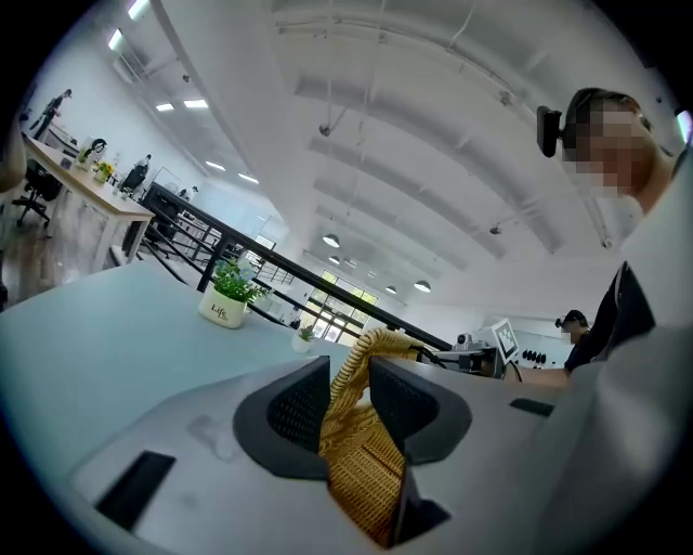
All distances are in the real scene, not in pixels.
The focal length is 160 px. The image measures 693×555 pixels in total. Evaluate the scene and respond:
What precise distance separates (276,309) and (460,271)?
7490 mm

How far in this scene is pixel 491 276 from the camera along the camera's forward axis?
3.757 meters

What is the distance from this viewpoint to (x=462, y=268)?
4833 millimetres

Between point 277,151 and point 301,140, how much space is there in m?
0.755

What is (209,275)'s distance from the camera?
3.482 ft

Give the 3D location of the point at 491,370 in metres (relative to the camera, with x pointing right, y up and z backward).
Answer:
(0.215, -0.143, -0.182)

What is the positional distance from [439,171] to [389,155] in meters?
1.070

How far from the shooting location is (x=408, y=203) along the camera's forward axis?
383.1 cm

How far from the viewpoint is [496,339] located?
0.637ft

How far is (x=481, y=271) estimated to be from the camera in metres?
4.235

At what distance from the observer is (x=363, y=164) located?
11.246 ft

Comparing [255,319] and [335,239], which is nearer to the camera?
[255,319]

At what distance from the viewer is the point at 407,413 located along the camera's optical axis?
0.228ft

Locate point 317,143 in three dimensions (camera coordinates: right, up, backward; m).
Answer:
(-0.772, 3.188, -3.263)

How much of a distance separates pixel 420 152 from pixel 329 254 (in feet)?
17.211

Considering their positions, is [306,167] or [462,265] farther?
[462,265]

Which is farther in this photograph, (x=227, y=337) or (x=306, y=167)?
(x=306, y=167)
